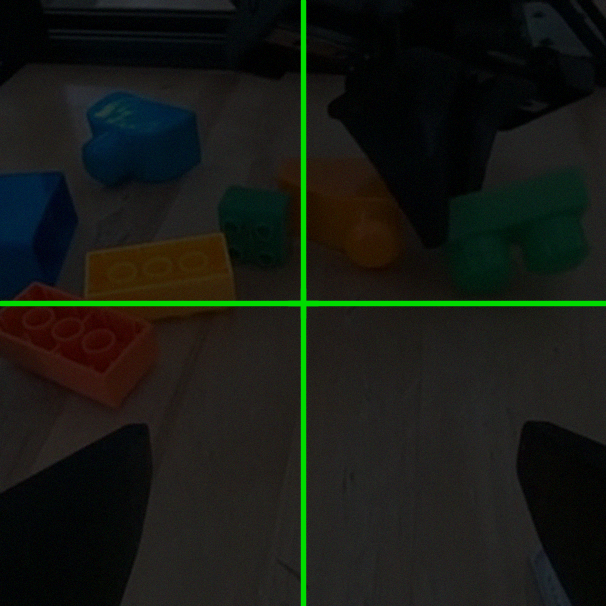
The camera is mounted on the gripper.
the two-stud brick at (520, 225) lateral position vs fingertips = Right by 9.5 cm
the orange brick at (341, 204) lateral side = Right
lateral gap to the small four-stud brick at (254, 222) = Left by 2.0 cm
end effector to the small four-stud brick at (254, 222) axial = 19.1 cm
